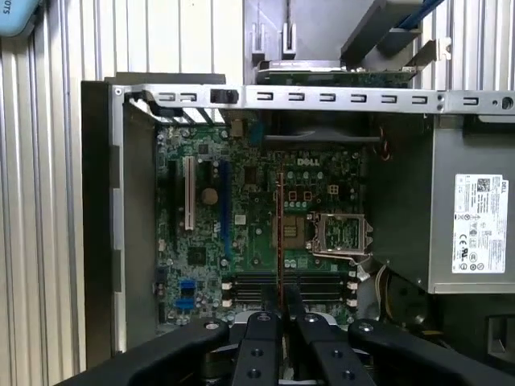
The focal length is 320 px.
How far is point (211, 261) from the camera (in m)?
0.387
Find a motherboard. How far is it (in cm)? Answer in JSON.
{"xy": [228, 240], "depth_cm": 38.5}
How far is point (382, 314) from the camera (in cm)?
39.3
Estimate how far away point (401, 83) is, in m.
0.332
